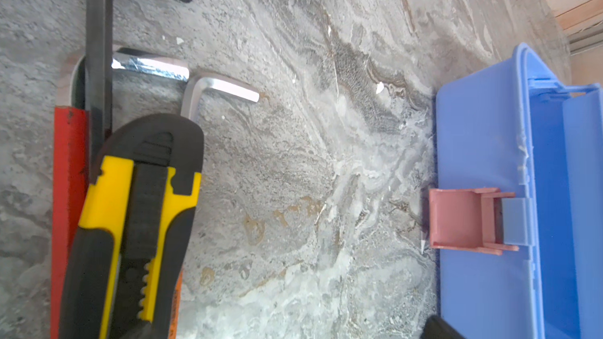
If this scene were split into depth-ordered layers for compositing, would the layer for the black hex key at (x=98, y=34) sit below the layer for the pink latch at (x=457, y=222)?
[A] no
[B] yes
A

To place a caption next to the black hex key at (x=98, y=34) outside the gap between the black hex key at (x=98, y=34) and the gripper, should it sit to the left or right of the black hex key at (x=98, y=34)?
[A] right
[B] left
B

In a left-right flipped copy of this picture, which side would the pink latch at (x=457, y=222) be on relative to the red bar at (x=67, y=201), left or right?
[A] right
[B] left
B

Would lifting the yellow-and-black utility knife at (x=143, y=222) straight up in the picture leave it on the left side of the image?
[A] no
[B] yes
B

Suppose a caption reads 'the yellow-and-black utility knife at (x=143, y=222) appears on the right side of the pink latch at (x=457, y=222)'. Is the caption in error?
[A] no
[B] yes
B

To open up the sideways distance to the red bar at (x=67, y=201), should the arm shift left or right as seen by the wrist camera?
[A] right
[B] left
A

